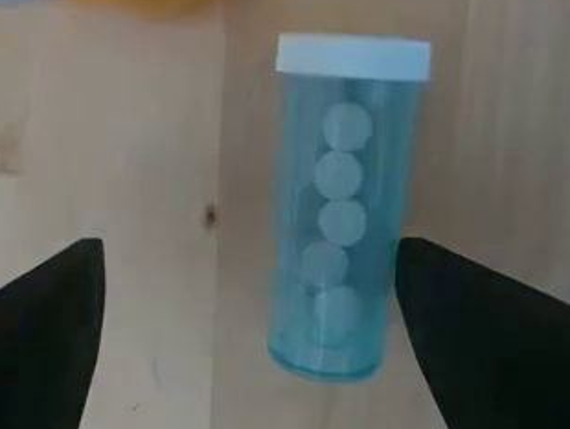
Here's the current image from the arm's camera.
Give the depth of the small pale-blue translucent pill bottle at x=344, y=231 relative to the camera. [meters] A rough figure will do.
Around 0.10 m.
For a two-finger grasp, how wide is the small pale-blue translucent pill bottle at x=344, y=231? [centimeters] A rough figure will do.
Around 2 cm.
